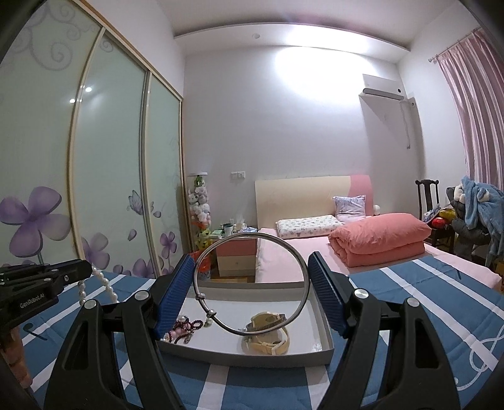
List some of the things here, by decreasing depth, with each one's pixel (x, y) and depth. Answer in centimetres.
1. white patterned pillow: [348, 209]; 203.4 cm
2. pink nightstand: [236, 257]; 200.7 cm
3. white air conditioner: [379, 86]; 191.4 cm
4. white patterned pillow: [318, 226]; 180.0 cm
5. pink folded quilt: [351, 259]; 108.0 cm
6. pink folded quilt: [382, 233]; 102.3 cm
7. gold wristwatch: [264, 320]; 27.3 cm
8. gray jewelry tray: [311, 344]; 22.8 cm

